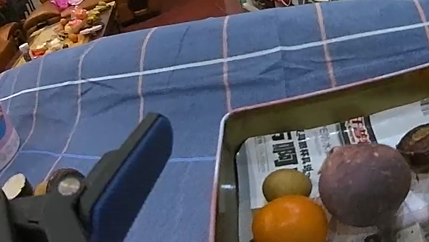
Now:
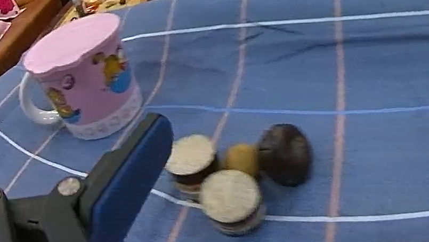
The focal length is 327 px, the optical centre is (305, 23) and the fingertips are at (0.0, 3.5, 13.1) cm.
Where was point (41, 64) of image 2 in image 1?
out of view
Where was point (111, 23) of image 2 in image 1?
out of view
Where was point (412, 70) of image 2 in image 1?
[194, 121]
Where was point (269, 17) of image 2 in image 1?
[96, 74]
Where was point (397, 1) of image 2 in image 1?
[192, 51]
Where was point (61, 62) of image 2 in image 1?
out of view
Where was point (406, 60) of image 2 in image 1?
[192, 110]
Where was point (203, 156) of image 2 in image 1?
[17, 188]
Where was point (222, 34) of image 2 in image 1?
[67, 90]
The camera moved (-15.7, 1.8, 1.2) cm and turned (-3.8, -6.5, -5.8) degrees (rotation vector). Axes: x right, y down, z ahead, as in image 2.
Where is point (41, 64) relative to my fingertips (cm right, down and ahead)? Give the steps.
Match in image 1: out of view, so can't triangulate
Estimated depth: about 19.5 cm
Right of the camera: about -20.9 cm
Down from the camera: about 3.3 cm
Offset = (right, down, depth) - fingertips = (-20.9, 3.3, 19.5) - (0.0, 3.5, 13.1) = (-20.9, -0.2, 6.4) cm
If I closed now, would that point be between the fingertips? no
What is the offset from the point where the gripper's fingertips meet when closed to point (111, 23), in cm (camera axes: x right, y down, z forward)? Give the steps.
Match in image 1: out of view, so can't triangulate
Estimated depth: about 24.8 cm
Right of the camera: about -16.9 cm
Down from the camera: about 0.0 cm
Offset = (right, down, depth) - fingertips = (-16.9, 0.0, 24.8) - (0.0, 3.5, 13.1) = (-16.9, -3.5, 11.7) cm
If I closed now, would that point be between the fingertips? no
